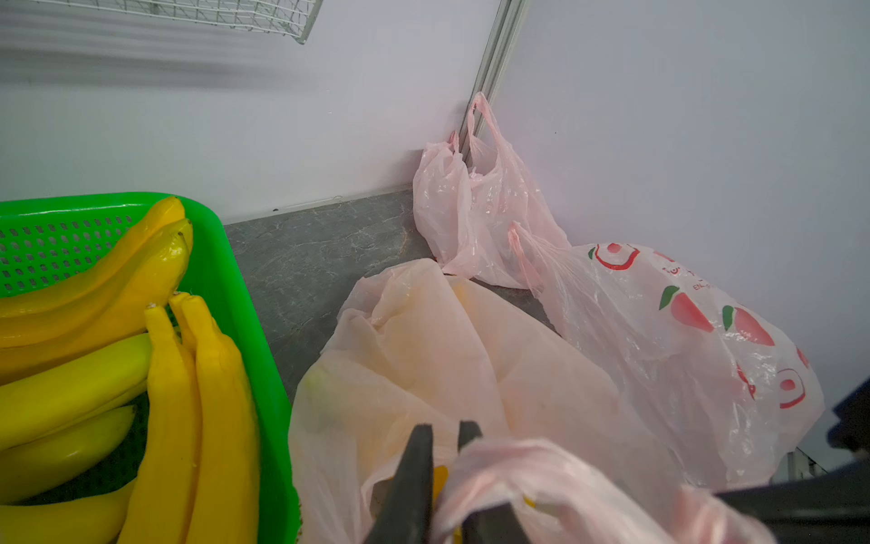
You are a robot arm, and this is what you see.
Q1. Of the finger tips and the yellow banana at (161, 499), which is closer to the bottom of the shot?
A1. the yellow banana at (161, 499)

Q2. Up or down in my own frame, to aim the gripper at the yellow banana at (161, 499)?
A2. down

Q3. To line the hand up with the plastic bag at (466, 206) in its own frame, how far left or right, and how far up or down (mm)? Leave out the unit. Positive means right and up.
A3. 44, -47

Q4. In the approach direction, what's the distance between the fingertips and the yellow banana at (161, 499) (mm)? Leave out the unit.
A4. 36

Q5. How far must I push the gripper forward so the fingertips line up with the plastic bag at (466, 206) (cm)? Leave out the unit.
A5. 40.2

